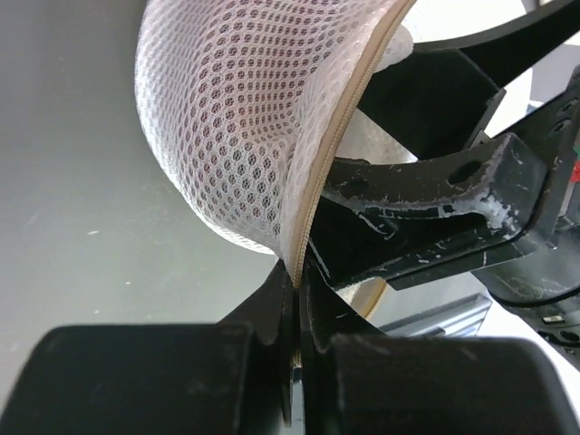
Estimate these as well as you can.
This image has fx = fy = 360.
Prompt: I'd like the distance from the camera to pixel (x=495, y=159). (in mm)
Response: 72 millimetres.

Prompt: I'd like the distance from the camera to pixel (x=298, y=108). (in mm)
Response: 134 millimetres.

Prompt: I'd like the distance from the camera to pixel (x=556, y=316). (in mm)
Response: 128 millimetres.

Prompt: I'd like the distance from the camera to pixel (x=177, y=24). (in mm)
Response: 149 millimetres.

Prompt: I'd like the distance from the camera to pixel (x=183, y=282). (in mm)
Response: 234 millimetres.

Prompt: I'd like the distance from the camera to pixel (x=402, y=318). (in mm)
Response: 489 millimetres.

